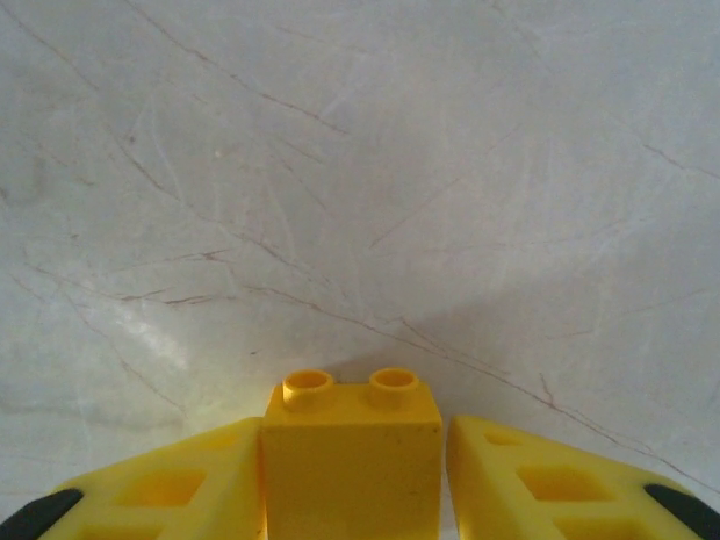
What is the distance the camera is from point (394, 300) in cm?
9.0

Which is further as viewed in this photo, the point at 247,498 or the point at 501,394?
the point at 501,394

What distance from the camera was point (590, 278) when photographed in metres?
0.091

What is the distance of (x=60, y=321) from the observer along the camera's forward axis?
8.8cm

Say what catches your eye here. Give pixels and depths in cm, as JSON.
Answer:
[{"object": "yellow two-stud brick", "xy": [352, 452], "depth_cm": 7.8}]

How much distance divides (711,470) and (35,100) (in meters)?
0.156

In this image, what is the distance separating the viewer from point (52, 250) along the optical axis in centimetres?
8.5

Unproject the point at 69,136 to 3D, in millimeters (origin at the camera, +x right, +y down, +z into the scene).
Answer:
(-53, -24, 81)

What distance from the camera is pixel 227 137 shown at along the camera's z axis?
0.082 metres

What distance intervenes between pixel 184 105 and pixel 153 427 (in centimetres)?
6.5

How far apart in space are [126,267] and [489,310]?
7.1 cm

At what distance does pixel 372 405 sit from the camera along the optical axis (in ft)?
0.273

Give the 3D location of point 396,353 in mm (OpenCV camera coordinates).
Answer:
(7, 17, 92)

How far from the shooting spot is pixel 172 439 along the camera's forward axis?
94 millimetres

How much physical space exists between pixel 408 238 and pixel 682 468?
3.17 inches

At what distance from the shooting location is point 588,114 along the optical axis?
0.275 ft
